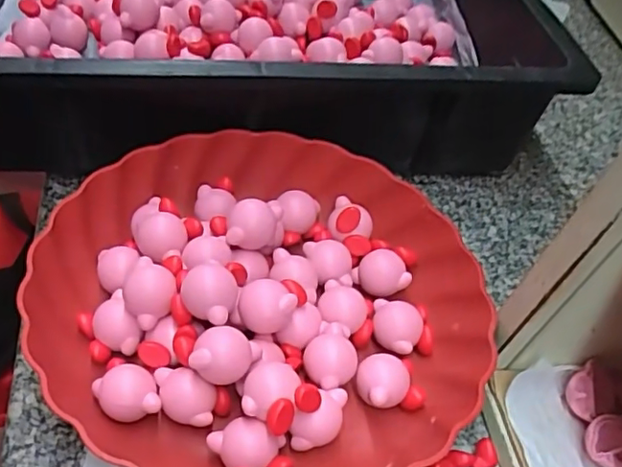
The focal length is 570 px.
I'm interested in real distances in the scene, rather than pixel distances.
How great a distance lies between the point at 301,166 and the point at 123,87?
120 millimetres

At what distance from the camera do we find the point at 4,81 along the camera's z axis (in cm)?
32.8

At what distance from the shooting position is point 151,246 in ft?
1.05

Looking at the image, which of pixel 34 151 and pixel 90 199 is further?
pixel 34 151

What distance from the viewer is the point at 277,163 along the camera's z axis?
38.6 centimetres

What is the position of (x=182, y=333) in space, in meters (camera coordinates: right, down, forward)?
(-0.066, 0.052, 0.284)

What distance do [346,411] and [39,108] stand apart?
260 mm

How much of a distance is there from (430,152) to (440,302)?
0.14 metres

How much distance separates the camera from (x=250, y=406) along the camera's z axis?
0.26 meters

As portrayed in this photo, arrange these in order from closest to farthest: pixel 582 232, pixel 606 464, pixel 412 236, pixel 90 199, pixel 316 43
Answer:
pixel 582 232 → pixel 606 464 → pixel 90 199 → pixel 412 236 → pixel 316 43

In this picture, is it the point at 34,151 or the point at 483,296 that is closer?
the point at 483,296

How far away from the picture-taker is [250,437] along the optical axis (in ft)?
0.86

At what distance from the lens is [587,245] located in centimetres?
25.1

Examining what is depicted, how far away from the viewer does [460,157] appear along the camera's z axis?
17.96 inches

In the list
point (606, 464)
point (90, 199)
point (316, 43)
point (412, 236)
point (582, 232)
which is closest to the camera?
point (582, 232)

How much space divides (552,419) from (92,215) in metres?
0.28

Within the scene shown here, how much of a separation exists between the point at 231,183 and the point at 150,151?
5.6cm

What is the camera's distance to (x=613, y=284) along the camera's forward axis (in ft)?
0.88

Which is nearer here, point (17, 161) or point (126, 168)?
point (126, 168)

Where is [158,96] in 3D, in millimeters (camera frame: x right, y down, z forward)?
(-94, -82, 357)

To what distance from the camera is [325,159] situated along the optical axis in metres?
0.39

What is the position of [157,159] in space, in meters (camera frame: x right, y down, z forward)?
(-0.097, -0.045, 0.363)

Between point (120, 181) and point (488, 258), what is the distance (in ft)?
0.84
